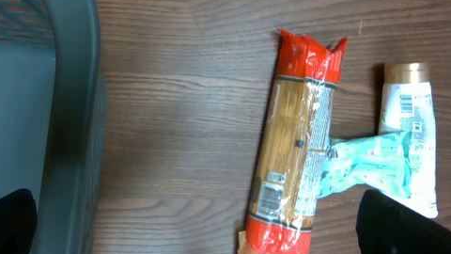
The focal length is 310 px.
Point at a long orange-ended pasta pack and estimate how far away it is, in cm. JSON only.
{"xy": [275, 238], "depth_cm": 37.6}
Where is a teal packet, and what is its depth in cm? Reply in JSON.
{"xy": [366, 160], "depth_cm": 38.8}
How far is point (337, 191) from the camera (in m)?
0.39
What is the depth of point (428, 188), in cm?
38.8
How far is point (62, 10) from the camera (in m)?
0.13
